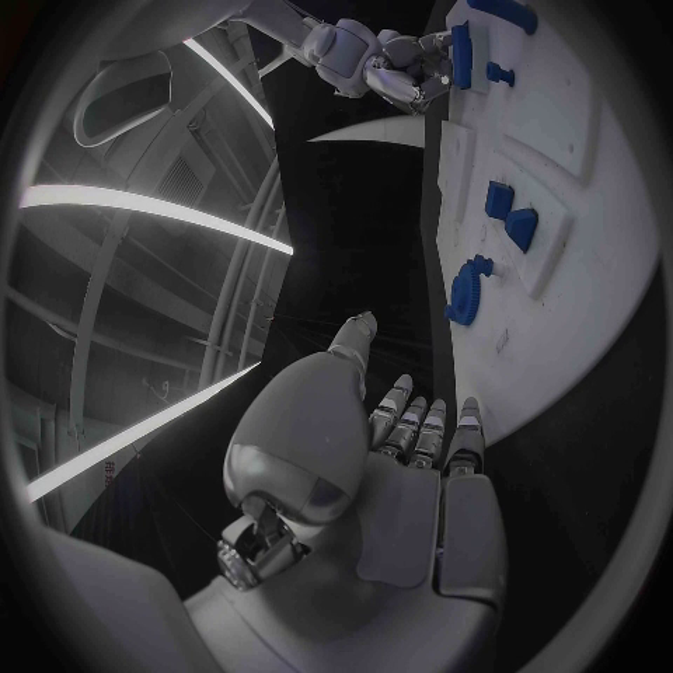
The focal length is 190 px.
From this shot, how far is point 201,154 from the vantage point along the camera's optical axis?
1.548 meters

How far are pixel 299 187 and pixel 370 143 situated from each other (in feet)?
2.021

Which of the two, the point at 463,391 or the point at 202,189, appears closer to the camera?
the point at 463,391

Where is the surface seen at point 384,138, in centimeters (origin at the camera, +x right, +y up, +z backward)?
(27.0, 94.4, -87.1)

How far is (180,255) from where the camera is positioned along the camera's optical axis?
5.373ft

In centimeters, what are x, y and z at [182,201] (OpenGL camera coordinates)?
(-178.6, 126.0, -154.1)

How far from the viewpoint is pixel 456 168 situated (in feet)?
0.608

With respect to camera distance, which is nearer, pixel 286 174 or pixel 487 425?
pixel 487 425

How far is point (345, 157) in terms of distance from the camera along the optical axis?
3.374ft

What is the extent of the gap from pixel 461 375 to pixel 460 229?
15.4 centimetres

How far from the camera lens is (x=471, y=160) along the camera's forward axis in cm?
15.7

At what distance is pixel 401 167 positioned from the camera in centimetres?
99.6

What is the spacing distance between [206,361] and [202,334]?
1.130 feet

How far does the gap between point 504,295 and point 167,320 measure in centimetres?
248.5

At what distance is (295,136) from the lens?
96.3 cm

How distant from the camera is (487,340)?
143 mm

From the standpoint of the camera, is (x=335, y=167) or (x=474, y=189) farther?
(x=335, y=167)

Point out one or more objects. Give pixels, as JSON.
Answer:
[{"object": "palm", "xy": [407, 491]}]
